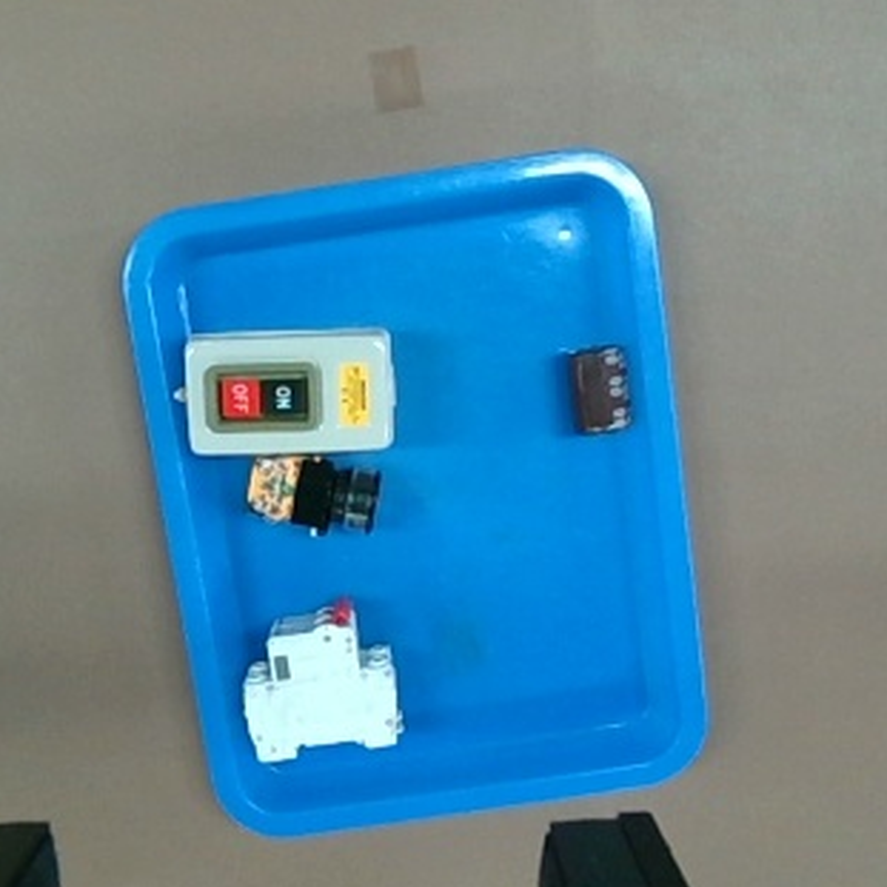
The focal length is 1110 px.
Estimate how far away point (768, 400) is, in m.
0.587
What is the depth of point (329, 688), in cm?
57.2
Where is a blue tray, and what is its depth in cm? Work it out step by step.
Pixel: (506, 617)
Edges: (378, 181), (468, 810)
Size in pixels = √((468 - 378)² + (810 - 181)²) = 635 px
Physical size ≈ 33.5 cm
Depth = focal length · physical size / size in pixels = 1110 · 33.5 / 635 = 58.6 cm
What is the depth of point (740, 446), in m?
0.591
